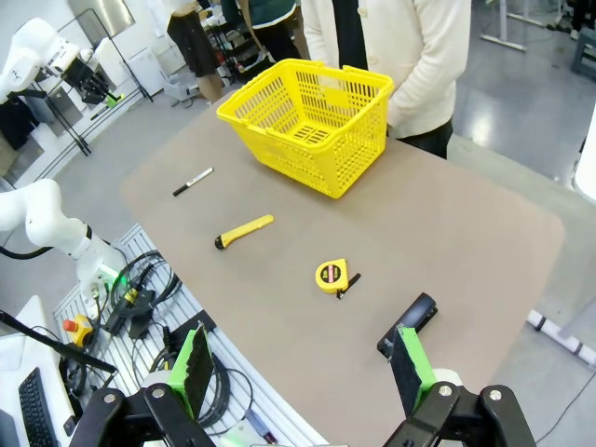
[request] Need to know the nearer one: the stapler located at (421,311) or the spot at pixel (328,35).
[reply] The stapler located at (421,311)
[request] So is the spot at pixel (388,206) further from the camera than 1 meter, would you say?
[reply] No
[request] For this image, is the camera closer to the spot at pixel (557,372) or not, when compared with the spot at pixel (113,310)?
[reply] No
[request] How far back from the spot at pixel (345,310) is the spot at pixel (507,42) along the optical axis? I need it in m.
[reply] 1.821 meters
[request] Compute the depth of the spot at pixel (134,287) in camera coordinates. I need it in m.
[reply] 0.941 meters
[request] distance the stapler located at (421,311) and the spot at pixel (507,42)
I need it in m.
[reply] 3.251 meters
